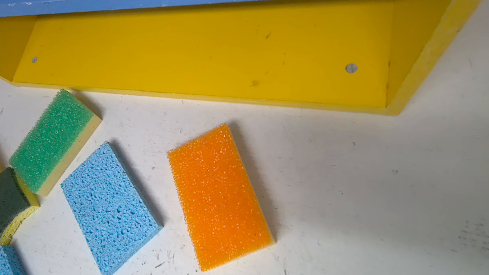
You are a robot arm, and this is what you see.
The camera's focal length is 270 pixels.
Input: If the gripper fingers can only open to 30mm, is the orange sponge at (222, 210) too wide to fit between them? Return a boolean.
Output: true
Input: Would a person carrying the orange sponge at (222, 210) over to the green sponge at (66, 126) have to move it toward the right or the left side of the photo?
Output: left
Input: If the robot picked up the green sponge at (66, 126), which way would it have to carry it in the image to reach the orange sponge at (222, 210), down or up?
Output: down
